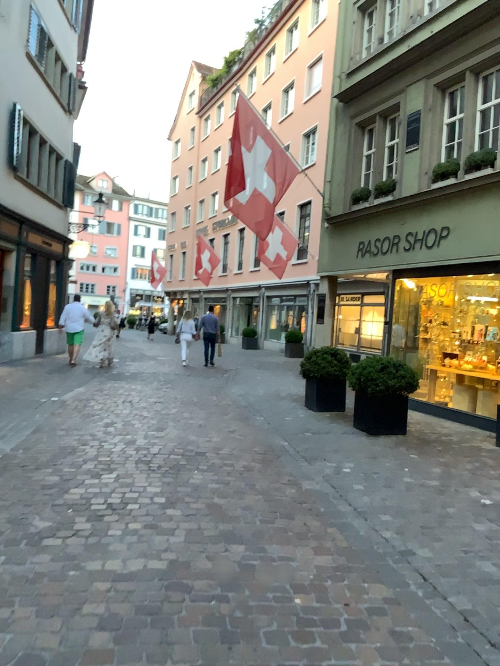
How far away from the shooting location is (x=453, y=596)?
287cm

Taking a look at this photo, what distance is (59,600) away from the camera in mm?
2465

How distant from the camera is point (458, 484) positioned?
478 centimetres

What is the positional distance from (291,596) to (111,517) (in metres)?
1.34

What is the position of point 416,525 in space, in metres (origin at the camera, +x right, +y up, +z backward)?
(1.16, -1.38, -3.84)

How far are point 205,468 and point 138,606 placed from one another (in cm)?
227

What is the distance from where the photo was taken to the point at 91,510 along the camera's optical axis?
3.63 m

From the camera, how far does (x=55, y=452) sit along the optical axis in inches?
195

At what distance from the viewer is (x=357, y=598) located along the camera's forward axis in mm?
2752

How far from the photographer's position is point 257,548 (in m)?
3.21

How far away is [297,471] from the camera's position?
4.87 meters

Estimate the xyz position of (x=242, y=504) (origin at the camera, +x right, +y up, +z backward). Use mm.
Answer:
(-48, -1262, -3920)

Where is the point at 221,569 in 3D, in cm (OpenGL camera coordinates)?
(-14, -127, -290)

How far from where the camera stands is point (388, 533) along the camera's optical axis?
368 centimetres
